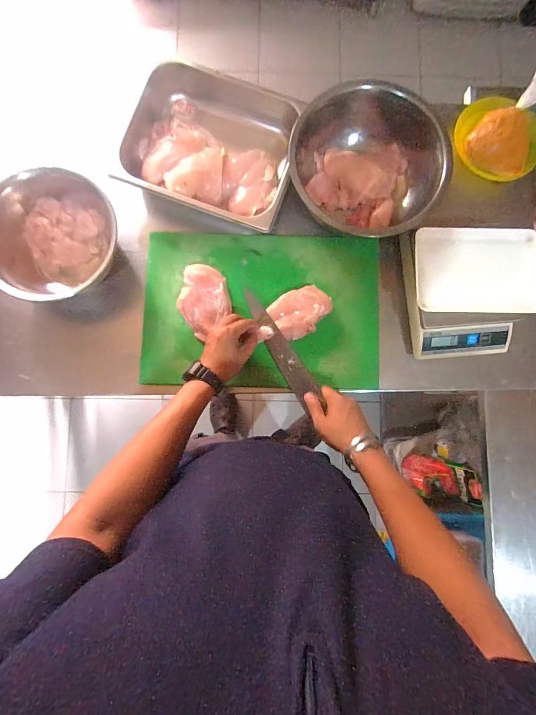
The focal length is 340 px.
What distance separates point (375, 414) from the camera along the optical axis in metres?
1.376

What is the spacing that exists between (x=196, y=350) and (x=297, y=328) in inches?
7.60

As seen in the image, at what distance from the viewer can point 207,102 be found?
719mm

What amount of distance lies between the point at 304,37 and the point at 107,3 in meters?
0.950

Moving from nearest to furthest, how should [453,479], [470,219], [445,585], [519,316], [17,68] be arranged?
[445,585] → [519,316] → [470,219] → [453,479] → [17,68]

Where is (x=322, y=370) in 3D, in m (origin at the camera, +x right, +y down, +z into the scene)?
(0.102, 0.025, 0.638)

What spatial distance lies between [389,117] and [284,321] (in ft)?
1.483

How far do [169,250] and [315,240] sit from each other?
0.918ft

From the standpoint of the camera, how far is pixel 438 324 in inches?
23.90

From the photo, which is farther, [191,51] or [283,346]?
[191,51]

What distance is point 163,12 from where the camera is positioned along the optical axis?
1.637m

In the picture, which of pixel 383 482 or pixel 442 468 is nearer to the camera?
pixel 383 482

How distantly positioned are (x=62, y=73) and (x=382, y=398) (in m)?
2.196

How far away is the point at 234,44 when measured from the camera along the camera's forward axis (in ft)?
5.335

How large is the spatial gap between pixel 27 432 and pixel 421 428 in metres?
1.809

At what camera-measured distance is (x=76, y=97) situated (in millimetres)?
1797

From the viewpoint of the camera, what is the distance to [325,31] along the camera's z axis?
58.02 inches

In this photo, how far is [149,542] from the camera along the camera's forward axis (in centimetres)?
40.1

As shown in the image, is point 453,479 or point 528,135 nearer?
point 528,135

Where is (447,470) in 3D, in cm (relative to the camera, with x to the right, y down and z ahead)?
(63.0, 39.6, 118.9)

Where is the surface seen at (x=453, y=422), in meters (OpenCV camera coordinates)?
(0.657, 0.231, 1.202)

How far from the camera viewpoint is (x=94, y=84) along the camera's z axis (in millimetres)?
1760

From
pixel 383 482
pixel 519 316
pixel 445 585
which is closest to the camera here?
pixel 445 585
